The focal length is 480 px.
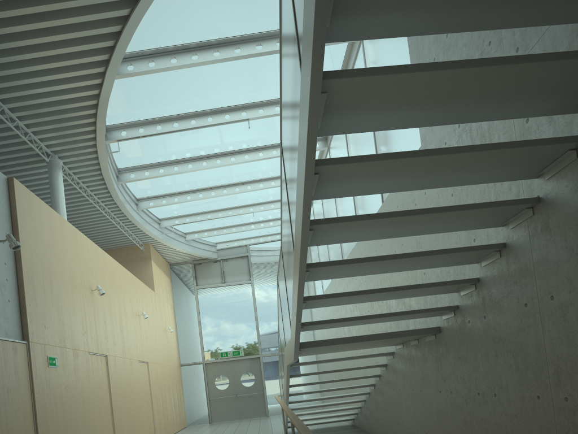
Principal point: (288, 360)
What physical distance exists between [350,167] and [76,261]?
6.46 metres

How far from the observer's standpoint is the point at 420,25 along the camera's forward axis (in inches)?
79.2

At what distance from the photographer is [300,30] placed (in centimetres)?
220

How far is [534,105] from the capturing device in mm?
2477

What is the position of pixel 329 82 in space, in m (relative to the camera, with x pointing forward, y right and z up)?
(2.07, 0.17, 1.20)

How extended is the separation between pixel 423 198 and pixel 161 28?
13.5 ft

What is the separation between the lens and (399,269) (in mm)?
3920

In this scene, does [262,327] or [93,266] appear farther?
[262,327]

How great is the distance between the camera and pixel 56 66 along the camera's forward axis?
5.79 meters

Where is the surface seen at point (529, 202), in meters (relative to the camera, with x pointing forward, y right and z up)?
(3.08, 1.55, 1.02)

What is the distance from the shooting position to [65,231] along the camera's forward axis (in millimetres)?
7450

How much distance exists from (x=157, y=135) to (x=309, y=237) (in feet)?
21.0

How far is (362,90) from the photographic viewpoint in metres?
2.16

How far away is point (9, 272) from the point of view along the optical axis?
5751 mm

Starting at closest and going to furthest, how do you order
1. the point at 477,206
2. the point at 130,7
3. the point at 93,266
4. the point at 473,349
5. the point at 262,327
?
the point at 477,206 < the point at 473,349 < the point at 130,7 < the point at 93,266 < the point at 262,327

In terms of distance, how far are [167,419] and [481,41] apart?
11695 mm

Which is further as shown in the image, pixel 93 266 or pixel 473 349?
pixel 93 266

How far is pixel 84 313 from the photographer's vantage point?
7.90 metres

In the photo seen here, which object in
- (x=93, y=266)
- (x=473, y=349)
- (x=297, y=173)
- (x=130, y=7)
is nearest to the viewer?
(x=297, y=173)

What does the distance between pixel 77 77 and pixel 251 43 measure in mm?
2394

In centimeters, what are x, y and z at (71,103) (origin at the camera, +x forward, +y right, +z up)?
(657, -298, 352)

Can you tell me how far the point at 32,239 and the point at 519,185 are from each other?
19.0ft

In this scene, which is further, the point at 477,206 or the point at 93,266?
the point at 93,266
